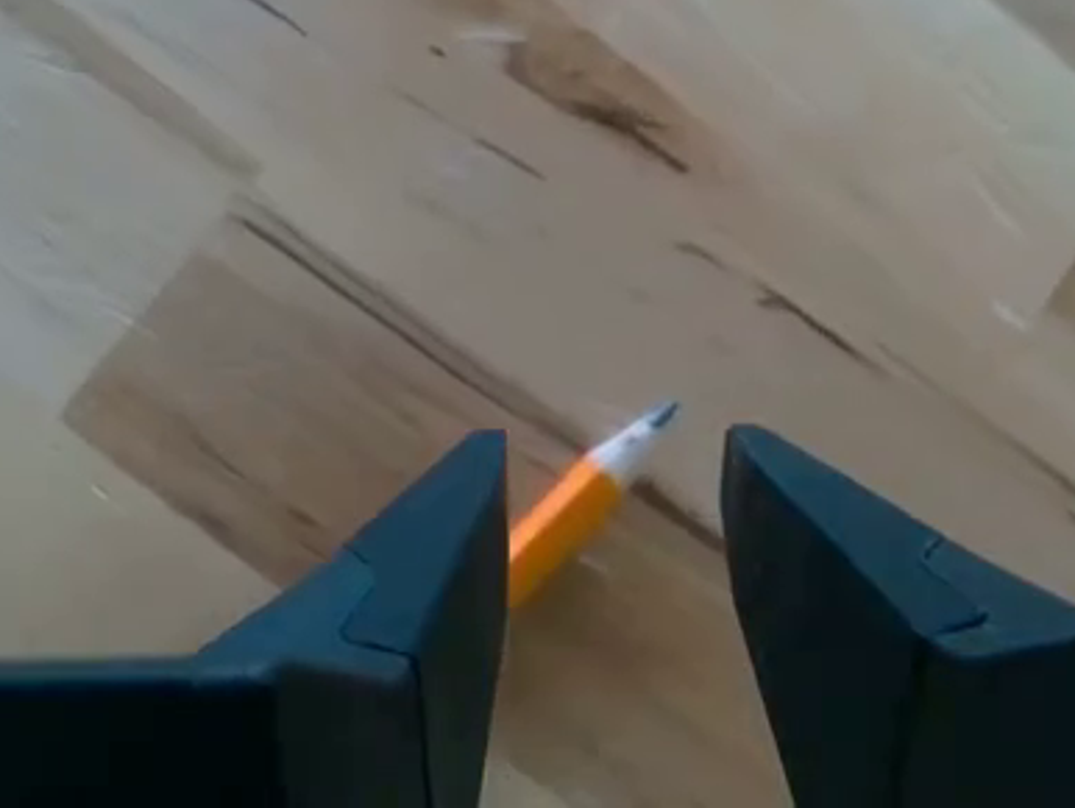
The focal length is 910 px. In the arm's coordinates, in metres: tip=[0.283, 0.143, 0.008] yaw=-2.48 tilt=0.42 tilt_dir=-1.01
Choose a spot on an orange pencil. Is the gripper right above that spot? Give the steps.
Orange pencil: pixel (580, 508)
Going straight down, the gripper lands at: (597, 451)
Error right in the image ≈ -0.003 m
Error up in the image ≈ -0.008 m
Image right, in the arm's axes = (cos(yaw), sin(yaw)) = (cos(-2.48), sin(-2.48)) = (-0.789, -0.614)
Image up, in the arm's axes = (-sin(yaw), cos(yaw)) = (0.614, -0.789)
Move = error right × image right + error up × image up = -0.003 × (-0.789, -0.614) + (-0.008) × (0.614, -0.789) = (-0.003, 0.008) m
Goal = tip + move = (0.283, 0.143) + (-0.003, 0.008) = (0.280, 0.151) m
Distance to move = √((-0.003)² + 0.008²) = 0.009 m
Lined up (within 0.02 m)? 0.009 < 0.02, so yes
